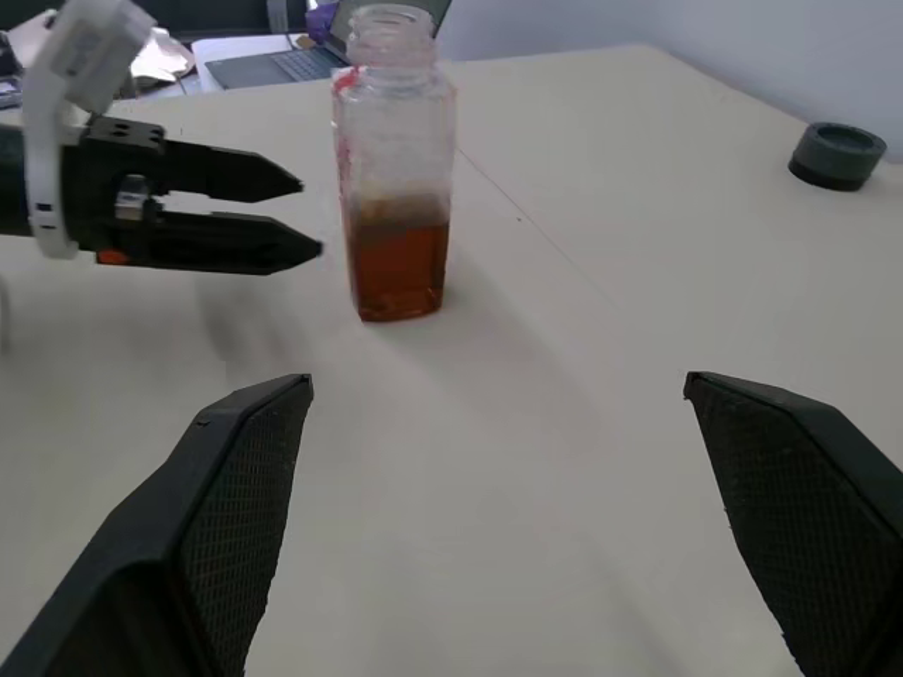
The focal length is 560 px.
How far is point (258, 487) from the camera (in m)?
0.076
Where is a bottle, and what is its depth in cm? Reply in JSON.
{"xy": [392, 99], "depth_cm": 24.3}
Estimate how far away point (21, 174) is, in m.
0.227
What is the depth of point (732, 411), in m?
0.088
